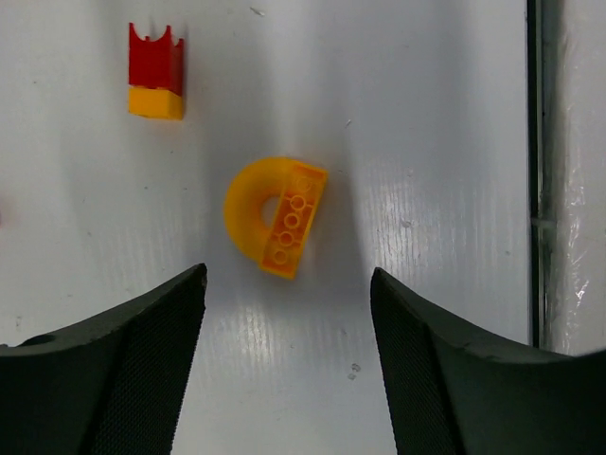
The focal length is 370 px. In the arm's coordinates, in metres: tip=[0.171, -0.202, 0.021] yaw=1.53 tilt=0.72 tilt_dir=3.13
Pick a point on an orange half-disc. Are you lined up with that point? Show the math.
Orange half-disc: at (276, 215)
Where the gripper would land, going straight down: (288, 267)
Gap right in the picture ~ -0.005 m
Gap up in the picture ~ 0.022 m
Picture right, in the arm's axes = (cos(yaw), sin(yaw)) = (cos(1.53), sin(1.53)) = (0.041, 0.999)
Picture up, in the arm's axes = (-sin(yaw), cos(yaw)) = (-0.999, 0.041)
Move = gap right * picture right + gap up * picture up = -0.005 * (0.041, 0.999) + 0.022 * (-0.999, 0.041) = (-0.022, -0.004) m
Target = tip + move = (0.171, -0.202) + (-0.022, -0.004) = (0.149, -0.206) m
Distance to move = sqrt((-0.022)**2 + (-0.004)**2) = 0.022 m
Lined up (within 0.02 m)? 0.022 >= 0.02, so no
